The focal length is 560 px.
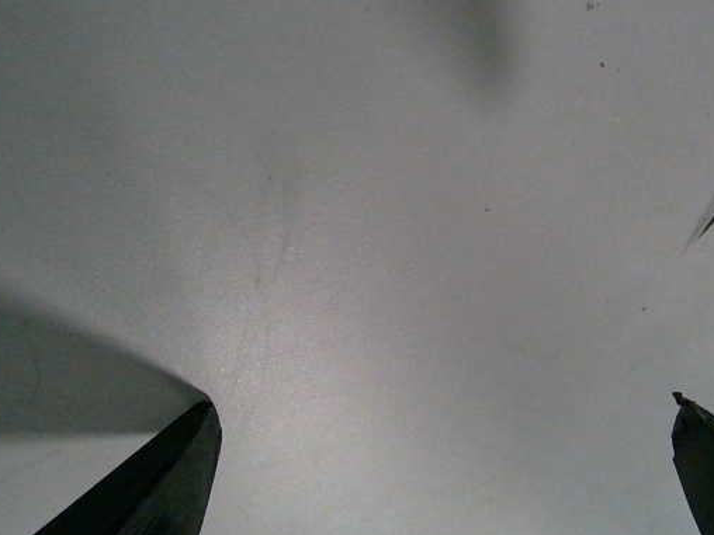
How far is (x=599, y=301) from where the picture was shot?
0.14 metres

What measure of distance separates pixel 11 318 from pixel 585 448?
0.618ft

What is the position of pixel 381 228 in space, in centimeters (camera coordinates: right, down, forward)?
(0.4, -0.7, 9.6)

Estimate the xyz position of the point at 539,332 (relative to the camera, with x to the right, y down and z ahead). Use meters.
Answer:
(0.046, 0.016, 0.138)

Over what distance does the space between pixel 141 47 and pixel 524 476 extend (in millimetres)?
172

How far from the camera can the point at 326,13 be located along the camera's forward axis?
74 mm

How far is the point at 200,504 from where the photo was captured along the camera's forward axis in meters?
0.09

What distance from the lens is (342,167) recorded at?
8.6 centimetres

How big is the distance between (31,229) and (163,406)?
3.7cm

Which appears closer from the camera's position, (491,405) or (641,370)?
(491,405)

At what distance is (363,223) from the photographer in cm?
9.4

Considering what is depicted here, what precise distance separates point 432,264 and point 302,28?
50 millimetres

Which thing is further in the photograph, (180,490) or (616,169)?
(616,169)

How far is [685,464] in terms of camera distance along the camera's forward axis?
9.4cm

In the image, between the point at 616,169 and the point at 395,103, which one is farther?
the point at 616,169

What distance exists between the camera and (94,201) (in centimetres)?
7.2

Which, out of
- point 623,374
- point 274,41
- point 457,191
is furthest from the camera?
point 623,374

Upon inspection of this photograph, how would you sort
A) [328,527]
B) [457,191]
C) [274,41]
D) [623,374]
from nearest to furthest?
[274,41]
[457,191]
[328,527]
[623,374]

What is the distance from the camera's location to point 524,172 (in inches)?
4.16

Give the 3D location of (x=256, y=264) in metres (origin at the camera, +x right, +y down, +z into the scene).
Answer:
(-0.016, 0.000, 0.088)

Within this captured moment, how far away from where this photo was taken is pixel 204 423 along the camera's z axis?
0.09 m

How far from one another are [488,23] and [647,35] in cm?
3.8

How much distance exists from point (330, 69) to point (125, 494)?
6.4 cm
